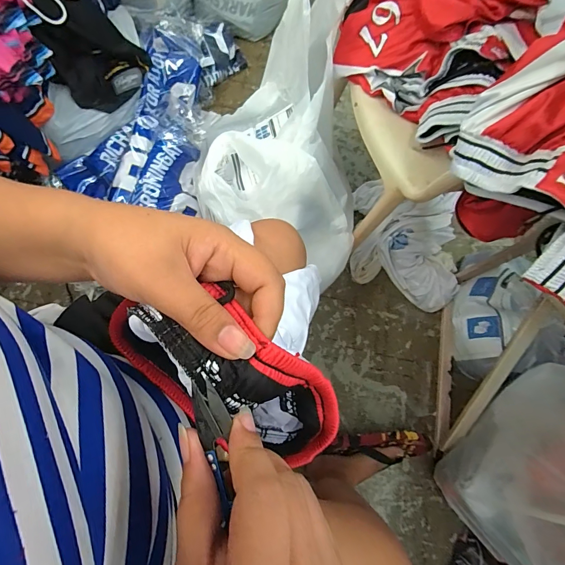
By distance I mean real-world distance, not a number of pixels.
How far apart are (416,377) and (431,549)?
404mm

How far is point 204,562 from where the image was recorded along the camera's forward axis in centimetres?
15.4

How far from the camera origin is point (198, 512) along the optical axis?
0.538ft

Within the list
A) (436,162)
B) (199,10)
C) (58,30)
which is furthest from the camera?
(199,10)

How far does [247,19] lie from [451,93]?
0.886 metres

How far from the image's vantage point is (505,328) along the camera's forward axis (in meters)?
0.874

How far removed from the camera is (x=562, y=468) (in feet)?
2.149

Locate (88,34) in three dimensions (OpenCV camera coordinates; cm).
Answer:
(-48.9, -62.1, 83.2)

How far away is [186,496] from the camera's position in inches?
6.58

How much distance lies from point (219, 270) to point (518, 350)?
0.802m

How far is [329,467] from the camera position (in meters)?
0.858

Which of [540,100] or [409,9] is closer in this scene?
[540,100]

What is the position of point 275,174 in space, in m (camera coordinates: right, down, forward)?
(-0.017, -0.205, 0.668)

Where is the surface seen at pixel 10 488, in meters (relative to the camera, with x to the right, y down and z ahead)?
(-0.115, 0.087, 0.137)

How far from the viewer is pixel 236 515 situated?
5.64 inches

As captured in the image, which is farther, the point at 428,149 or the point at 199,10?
the point at 199,10

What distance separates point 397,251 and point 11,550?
983mm

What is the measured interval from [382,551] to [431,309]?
68.4cm

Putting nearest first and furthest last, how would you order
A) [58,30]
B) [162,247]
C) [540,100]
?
[162,247] < [540,100] < [58,30]

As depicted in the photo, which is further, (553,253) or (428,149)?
(428,149)

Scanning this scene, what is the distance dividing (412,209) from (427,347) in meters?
0.396

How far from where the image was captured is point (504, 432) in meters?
0.809

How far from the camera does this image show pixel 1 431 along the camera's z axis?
14.5 centimetres
